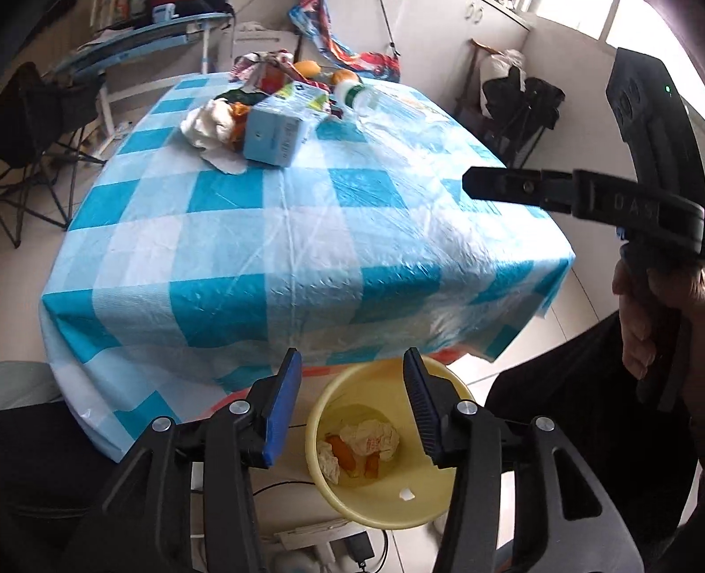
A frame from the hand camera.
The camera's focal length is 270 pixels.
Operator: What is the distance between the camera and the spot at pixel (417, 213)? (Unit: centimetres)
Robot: 20.2 centimetres from the camera.
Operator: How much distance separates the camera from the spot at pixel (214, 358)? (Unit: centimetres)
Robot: That's 17.5 centimetres.
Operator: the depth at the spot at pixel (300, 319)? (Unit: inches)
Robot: Depth: 6.3 inches.
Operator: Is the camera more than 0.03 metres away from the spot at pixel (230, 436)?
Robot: yep
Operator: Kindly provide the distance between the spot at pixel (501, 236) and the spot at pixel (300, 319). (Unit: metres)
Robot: Just about 0.180 metres.
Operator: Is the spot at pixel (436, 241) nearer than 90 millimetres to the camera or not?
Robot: nope
